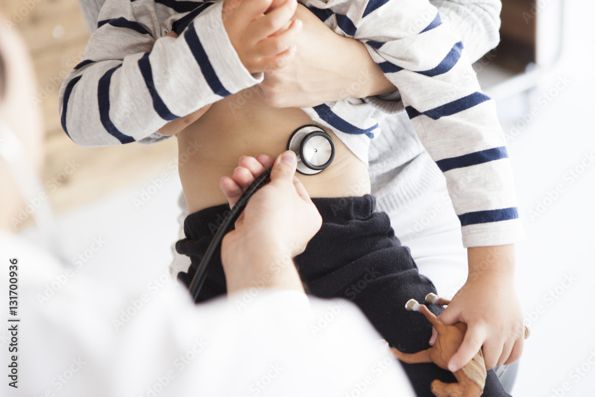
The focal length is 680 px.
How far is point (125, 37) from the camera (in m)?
0.617
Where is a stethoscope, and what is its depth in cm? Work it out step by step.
Position in the image: (308, 163)
Opposite edges: (189, 288), (323, 131)
Size in the image = √((323 − 189)² + (288 − 131)²) = 206 px
Actual size ≈ 19.1 cm
Depth = focal length × actual size ÷ size in the image = 680 × 19.1 ÷ 206 = 63.0 cm
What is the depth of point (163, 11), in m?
0.646
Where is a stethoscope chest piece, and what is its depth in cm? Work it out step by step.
Position in the image: (312, 149)
Opposite edges: (303, 127), (320, 171)
Size in the image = √((320 − 303)² + (171 − 127)²) = 47 px
Actual size ≈ 4.4 cm
Depth = focal length × actual size ÷ size in the image = 680 × 4.4 ÷ 47 = 63.7 cm
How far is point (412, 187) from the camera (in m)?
0.723
